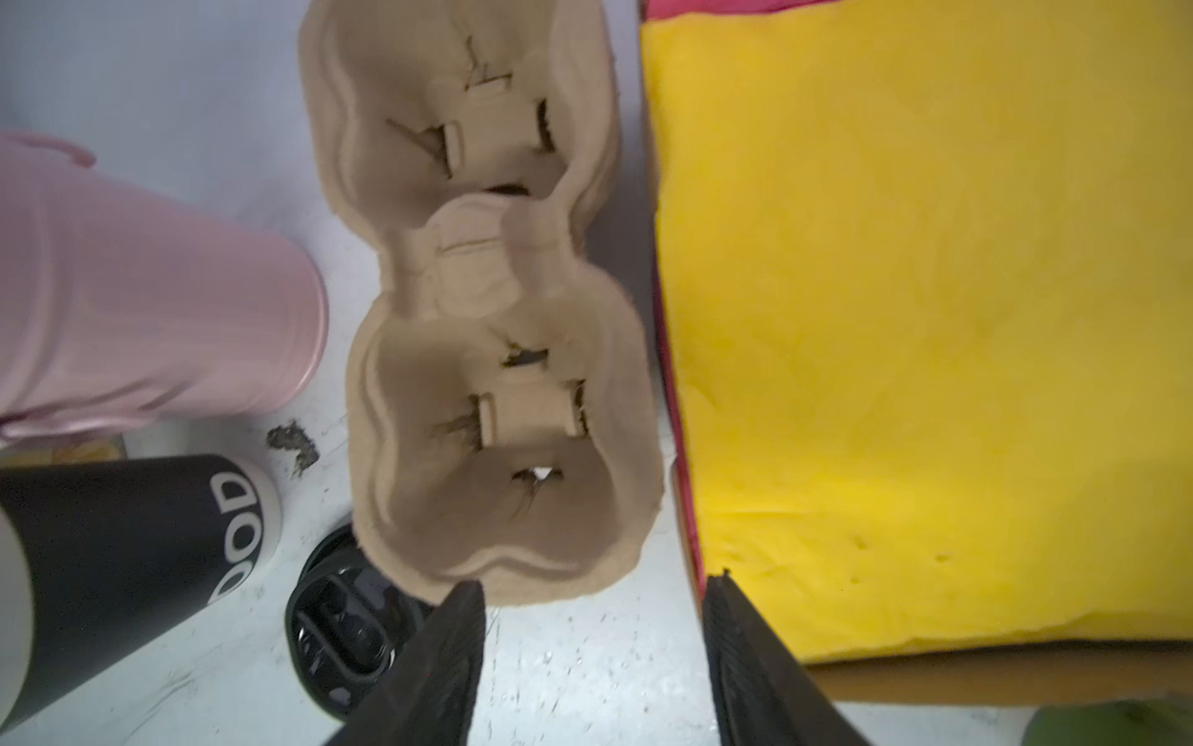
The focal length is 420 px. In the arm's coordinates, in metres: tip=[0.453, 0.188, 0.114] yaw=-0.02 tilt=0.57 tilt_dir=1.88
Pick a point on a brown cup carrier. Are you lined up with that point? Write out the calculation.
Brown cup carrier: at (504, 452)
Where the gripper would land: (606, 547)
Offset right in the picture ~ -0.050 m
Offset up in the picture ~ 0.020 m
Picture right, in the arm's axes = (cos(yaw), sin(yaw)) = (cos(-0.02), sin(-0.02)) = (1.000, -0.020)
Picture up, in the arm's axes = (-sin(yaw), cos(yaw)) = (0.020, 1.000)
Move = offset right * picture right + offset up * picture up = -0.050 * (1.000, -0.020) + 0.020 * (0.020, 1.000) = (-0.050, 0.021) m
New position = tip + move = (0.453, 0.188) + (-0.050, 0.021) = (0.403, 0.209) m
Length of the move = sqrt((-0.050)**2 + 0.021**2) = 0.054 m
Lined up (within 0.02 m)? 0.054 >= 0.02, so no
